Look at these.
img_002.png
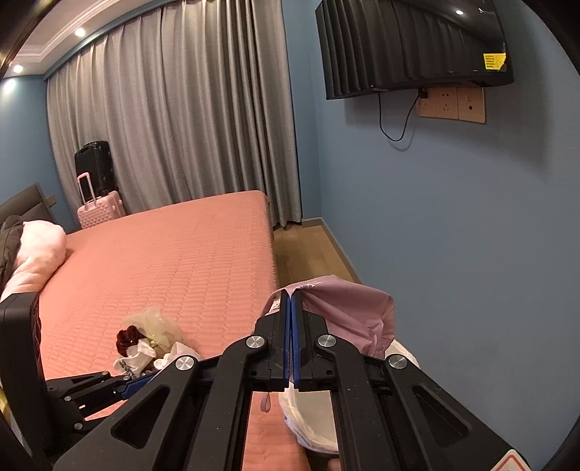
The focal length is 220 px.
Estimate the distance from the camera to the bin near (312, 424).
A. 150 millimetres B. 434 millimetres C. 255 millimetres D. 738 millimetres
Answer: C.
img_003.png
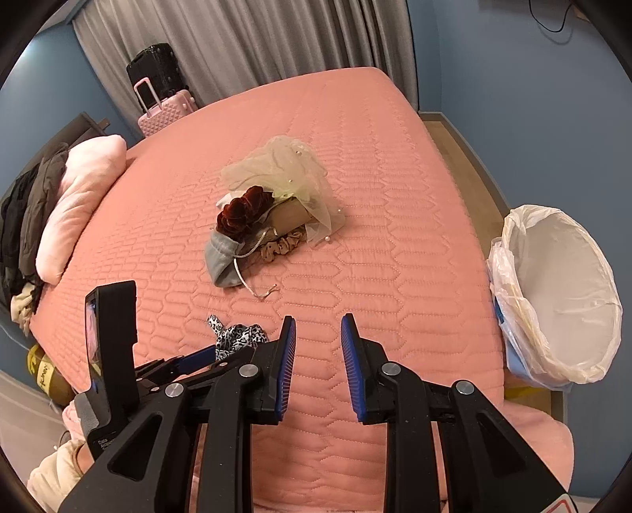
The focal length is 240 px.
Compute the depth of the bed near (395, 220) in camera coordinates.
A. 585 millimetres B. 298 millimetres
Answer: B.
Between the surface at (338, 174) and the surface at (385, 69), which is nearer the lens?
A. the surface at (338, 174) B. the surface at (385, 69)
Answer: A.
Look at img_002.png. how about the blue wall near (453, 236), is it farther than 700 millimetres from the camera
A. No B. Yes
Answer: A.
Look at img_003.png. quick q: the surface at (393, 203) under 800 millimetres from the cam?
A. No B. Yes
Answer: B.
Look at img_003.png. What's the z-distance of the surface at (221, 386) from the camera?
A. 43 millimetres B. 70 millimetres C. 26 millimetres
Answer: B.
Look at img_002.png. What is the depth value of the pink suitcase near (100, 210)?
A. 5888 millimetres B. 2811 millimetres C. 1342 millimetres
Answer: C.
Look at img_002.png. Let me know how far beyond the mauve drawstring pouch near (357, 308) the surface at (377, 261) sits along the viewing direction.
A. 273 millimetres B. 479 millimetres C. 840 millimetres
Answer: C.
